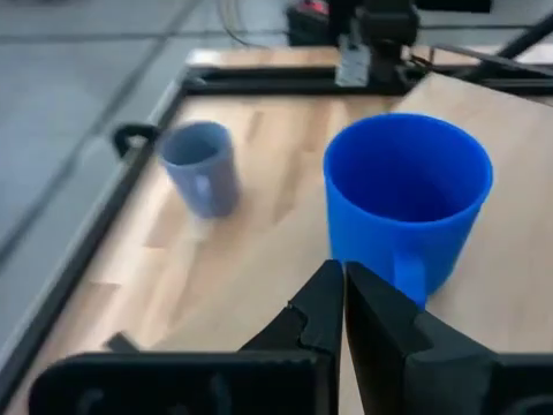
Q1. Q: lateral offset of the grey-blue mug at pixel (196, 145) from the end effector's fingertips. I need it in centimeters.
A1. 15.5 cm left.

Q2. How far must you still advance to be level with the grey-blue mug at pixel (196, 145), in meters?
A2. Roughly 0.382 m.

